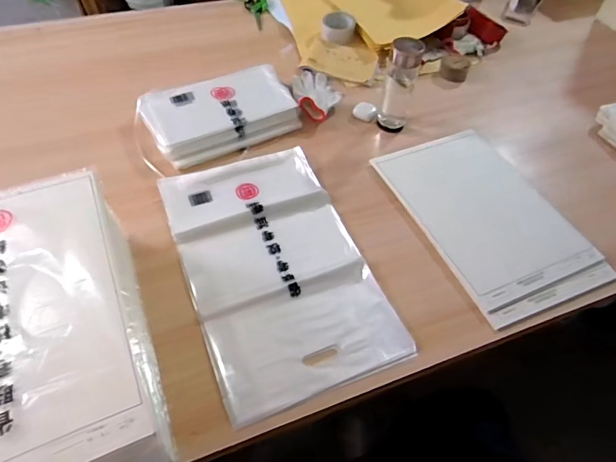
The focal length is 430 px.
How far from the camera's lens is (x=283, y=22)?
118.1cm

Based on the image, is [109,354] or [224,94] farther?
[224,94]

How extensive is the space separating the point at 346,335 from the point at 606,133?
734 mm

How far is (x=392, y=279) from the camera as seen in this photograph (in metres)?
0.698

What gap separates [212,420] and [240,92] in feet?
2.151

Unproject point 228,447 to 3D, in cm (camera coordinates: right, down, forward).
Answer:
(-10.2, 27.8, 55.0)

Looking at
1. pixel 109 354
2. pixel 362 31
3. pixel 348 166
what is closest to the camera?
pixel 109 354

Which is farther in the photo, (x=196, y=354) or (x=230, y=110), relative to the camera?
(x=230, y=110)

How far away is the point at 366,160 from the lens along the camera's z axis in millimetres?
876

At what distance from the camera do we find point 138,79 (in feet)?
3.605

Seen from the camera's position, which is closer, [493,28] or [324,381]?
[324,381]

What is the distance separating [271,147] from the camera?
901 millimetres

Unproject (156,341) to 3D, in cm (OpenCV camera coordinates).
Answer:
(-22.2, 16.1, 62.6)

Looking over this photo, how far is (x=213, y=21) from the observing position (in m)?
1.208

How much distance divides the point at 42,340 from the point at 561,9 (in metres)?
1.653

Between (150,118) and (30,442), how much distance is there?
2.135 feet

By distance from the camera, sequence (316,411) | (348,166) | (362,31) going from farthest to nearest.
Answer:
(362,31) → (348,166) → (316,411)

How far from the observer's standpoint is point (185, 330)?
2.100 ft

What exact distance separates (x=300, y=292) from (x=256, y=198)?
21.9 cm

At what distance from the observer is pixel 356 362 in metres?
0.621

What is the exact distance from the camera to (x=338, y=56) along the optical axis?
1.084 meters

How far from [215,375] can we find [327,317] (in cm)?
18.6

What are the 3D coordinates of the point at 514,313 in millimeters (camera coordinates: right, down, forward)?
(322, 129, 667)
